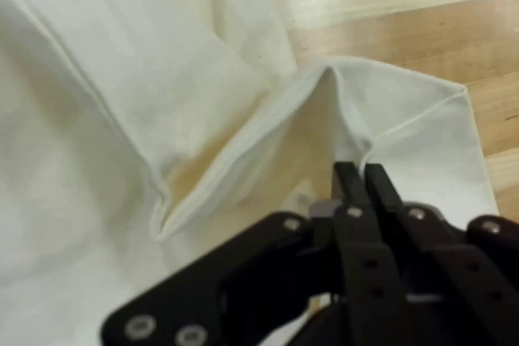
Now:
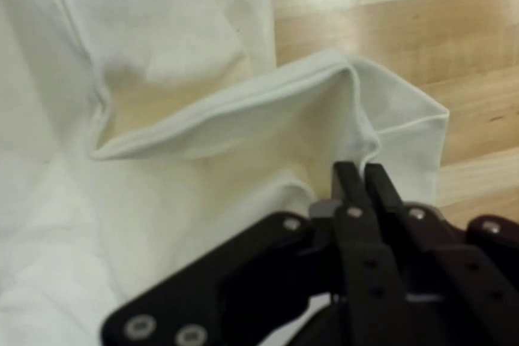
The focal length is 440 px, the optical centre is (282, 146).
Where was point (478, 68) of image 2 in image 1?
[495, 71]
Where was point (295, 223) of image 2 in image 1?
on the gripper
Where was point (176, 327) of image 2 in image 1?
on the gripper
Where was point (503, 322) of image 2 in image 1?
on the gripper
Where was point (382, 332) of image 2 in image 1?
on the gripper
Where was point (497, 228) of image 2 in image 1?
on the gripper
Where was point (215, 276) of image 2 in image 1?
on the gripper
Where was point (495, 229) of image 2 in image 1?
on the gripper
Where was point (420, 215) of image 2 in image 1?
on the gripper
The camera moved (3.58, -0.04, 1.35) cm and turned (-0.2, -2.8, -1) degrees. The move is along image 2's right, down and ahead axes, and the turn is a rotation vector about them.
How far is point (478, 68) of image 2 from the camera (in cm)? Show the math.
Same point in image 1: (495, 71)
Lens distortion: small
Without the rotation = (495, 71) rotated by (0.2, 2.8, 1) degrees = (524, 71)
Disparity in x = 524 - 478 = 46 px
Pixels from centre = 524 - 282 = 242 px
Depth = (focal length * move right - pixels from centre * move ahead) / disparity = (440 * 3.58 - 242 * 1.35) / 46 = (1575.2 - 326.7) / 46 = 1248.5 / 46 = 27.1 cm
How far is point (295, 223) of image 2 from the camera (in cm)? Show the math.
Same point in image 1: it moves with the camera, so can't triangulate
Estimated depth: about 11.8 cm
